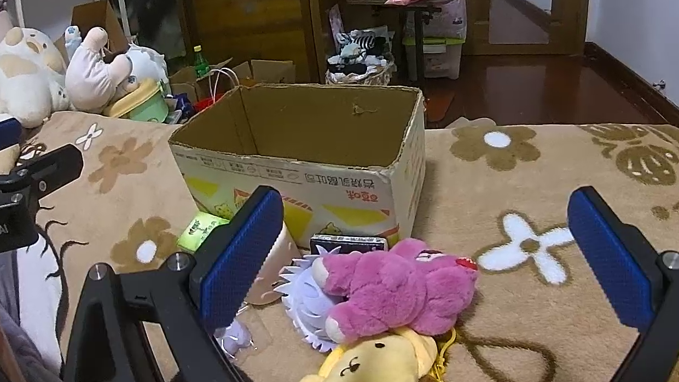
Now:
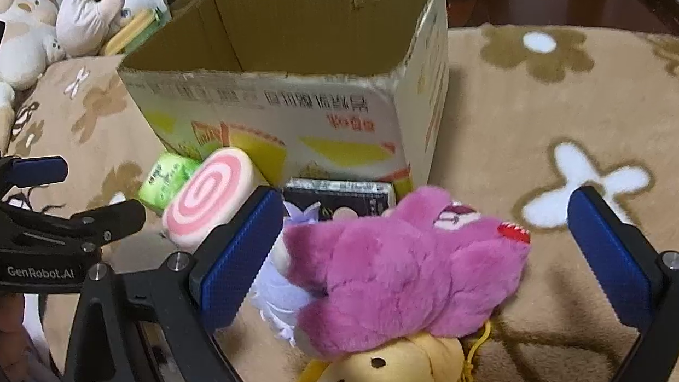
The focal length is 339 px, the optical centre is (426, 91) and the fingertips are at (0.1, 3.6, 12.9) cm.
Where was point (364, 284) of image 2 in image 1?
[374, 285]
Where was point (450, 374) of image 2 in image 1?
[428, 358]
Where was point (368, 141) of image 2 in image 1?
[372, 208]
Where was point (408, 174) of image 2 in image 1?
[397, 231]
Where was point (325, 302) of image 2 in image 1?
[347, 303]
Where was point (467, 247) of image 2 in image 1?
[436, 270]
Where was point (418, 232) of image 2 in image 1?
[406, 260]
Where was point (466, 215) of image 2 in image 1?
[436, 254]
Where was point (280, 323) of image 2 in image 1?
[306, 331]
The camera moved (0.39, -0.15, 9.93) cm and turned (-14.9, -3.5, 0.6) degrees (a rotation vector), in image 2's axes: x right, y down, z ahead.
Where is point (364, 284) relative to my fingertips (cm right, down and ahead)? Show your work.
Same point in image 1: (374, 285)
Lens distortion: too large to triangulate
Depth by eye ≈ 10.7 cm
Right of the camera ≈ -2.2 cm
Down from the camera ≈ 7.0 cm
From the fingertips = (right, down, depth) - fingertips = (-2.2, 7.0, 10.7) - (0.1, 3.6, 12.9) = (-2.3, 3.4, -2.2) cm
Between the fingers? no
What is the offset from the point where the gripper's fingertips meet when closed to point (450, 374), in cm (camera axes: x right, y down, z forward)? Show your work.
Same point in image 1: (428, 358)
Lens distortion: noticeable, but triangulation still works here
With the camera's turn undone = (428, 358) rotated by (14.9, 3.5, -0.6) degrees = (449, 237)
Disparity in y = 237 - 374 = -137 px
Pixels from centre = 237 - 91 = 146 px
Depth = (focal length × move down - pixels from centre × move ahead) / disparity = (339 × (-0.15) - 146 × 9.93) / (-137) = (-50.85 - 1449.78) / (-137) = -1500.63 / (-137) = 11.0 cm
Right of the camera ≈ 1.1 cm
Down from the camera ≈ 12.5 cm
From the fingertips = (right, down, depth) - fingertips = (1.1, 12.5, 11.0) - (0.1, 3.6, 12.9) = (1.0, 8.9, -1.9) cm
Between the fingers? no
